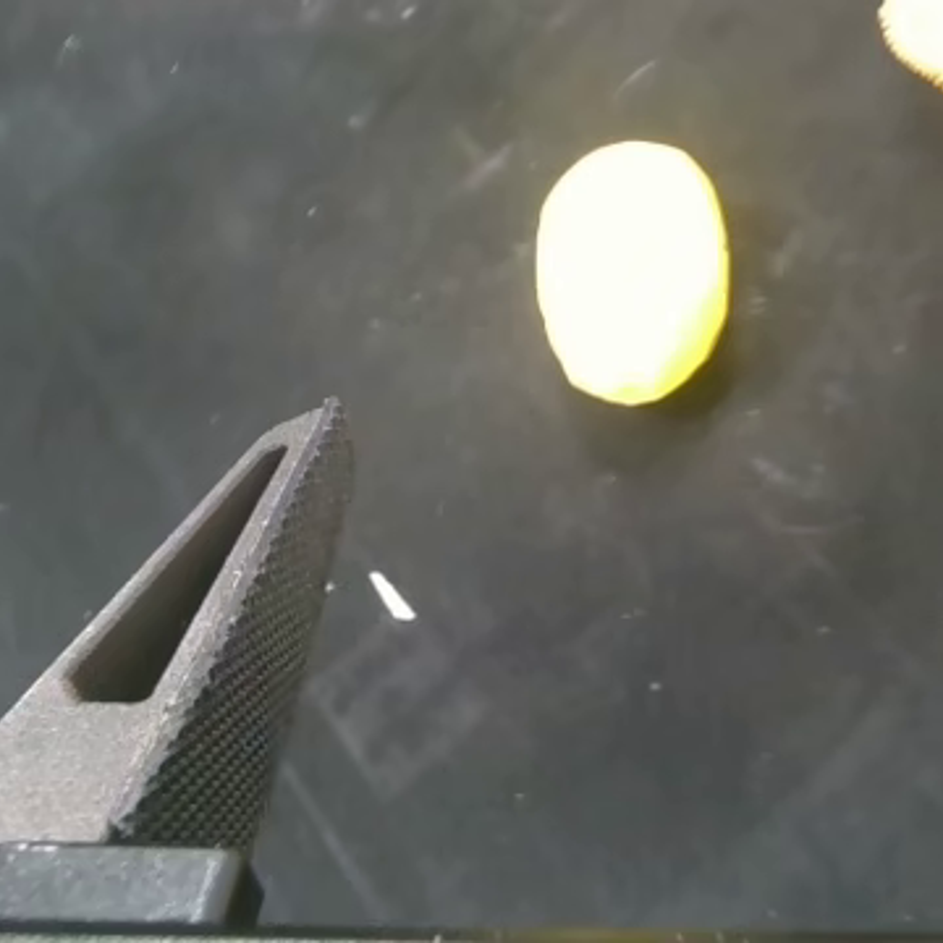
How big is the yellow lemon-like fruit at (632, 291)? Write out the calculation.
Real size ≈ 8.5 cm
Opposite edges: (632, 142), (632, 404)
Size in the image = 404 - 142 = 262 px
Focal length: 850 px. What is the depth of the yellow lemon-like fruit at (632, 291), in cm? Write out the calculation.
Distance = focal length · real size / size in the image = 850 · 8.5 / 262 = 27.6 cm
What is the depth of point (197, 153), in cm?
36.2
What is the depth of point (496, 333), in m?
0.312
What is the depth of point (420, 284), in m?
0.324
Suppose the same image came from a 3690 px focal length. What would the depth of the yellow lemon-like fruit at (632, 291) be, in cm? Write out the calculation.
Distance = focal length · real size / size in the image = 3690 · 8.5 / 262 = 119.7 cm
